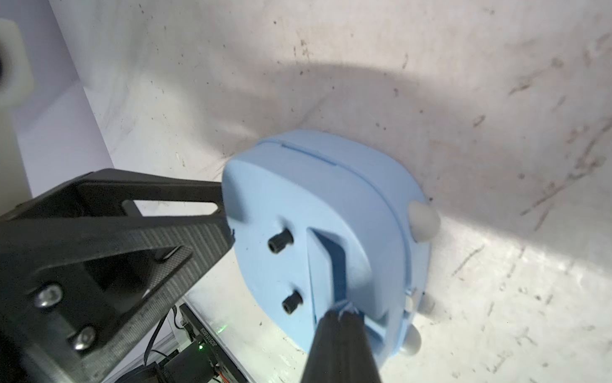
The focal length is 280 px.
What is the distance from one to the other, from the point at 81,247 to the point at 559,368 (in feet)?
0.568

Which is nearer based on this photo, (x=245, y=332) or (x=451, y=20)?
(x=451, y=20)

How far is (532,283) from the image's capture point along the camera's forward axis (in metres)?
0.087

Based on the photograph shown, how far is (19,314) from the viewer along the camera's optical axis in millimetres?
113

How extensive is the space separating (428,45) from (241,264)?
0.402ft

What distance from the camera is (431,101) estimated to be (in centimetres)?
8.7

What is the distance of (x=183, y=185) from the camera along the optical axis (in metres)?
0.152

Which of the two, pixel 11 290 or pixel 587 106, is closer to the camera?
pixel 587 106

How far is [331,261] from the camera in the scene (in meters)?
0.094

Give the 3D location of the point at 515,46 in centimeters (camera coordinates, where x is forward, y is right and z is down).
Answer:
(6.6, 5.5, -3.5)

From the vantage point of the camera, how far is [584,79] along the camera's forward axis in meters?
0.059

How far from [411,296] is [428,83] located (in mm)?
70

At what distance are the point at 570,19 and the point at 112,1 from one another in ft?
1.069

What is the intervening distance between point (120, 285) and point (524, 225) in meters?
0.185

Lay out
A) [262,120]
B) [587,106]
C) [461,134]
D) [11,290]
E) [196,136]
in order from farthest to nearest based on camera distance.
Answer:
[196,136]
[262,120]
[11,290]
[461,134]
[587,106]

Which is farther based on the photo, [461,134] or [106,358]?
[106,358]

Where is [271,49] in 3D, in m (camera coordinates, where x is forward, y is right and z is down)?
(0.132, -0.016, -0.063)

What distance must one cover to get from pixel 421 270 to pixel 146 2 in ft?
0.802

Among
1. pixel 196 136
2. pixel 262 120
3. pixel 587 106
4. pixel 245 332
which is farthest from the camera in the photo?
pixel 245 332

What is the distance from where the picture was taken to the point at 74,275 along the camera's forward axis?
0.124 metres

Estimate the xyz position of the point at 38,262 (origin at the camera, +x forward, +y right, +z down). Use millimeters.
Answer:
(110, -91, 22)

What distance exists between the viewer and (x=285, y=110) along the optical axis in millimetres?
142

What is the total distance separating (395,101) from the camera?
97 millimetres
